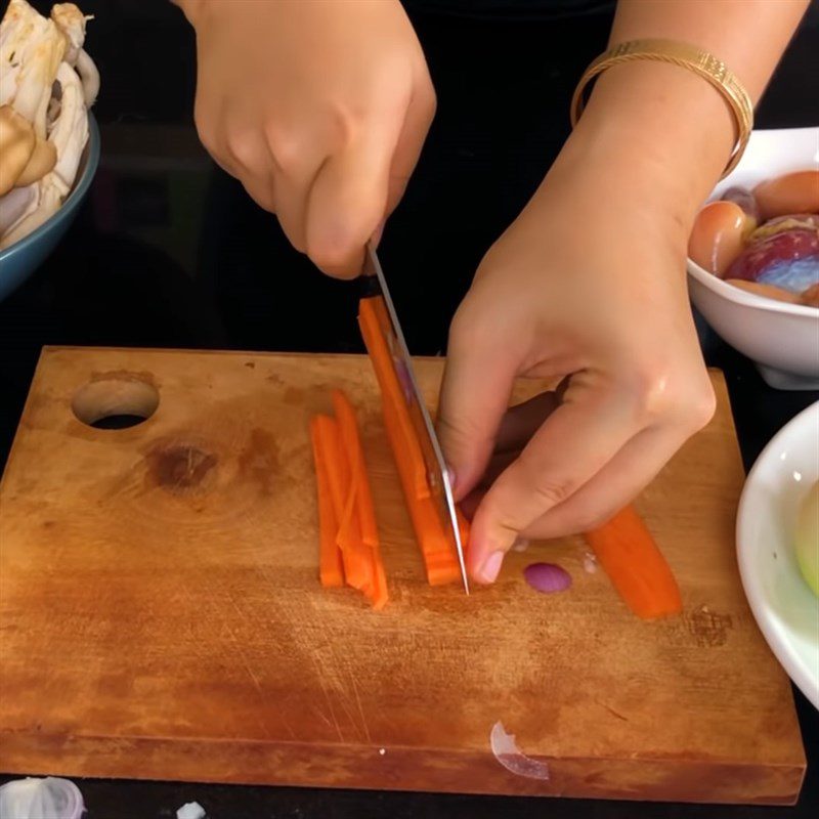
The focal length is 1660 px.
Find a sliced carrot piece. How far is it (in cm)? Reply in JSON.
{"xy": [361, 492], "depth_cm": 67.4}
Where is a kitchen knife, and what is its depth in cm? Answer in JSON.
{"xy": [418, 412], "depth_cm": 64.3}
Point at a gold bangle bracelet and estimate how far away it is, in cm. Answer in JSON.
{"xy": [682, 60], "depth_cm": 62.7}
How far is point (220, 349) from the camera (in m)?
0.739
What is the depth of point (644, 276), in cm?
59.3
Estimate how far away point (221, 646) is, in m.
0.627
